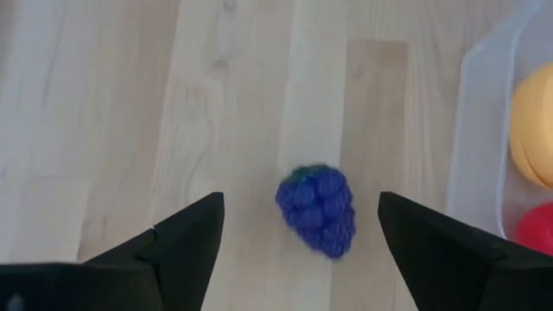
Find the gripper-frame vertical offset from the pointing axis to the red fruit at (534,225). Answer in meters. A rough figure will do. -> 0.05 meters down.
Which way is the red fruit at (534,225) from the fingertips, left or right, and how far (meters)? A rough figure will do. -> 0.15 meters right.
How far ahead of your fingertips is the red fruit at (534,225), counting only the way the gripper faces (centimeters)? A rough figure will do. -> 6 centimeters.
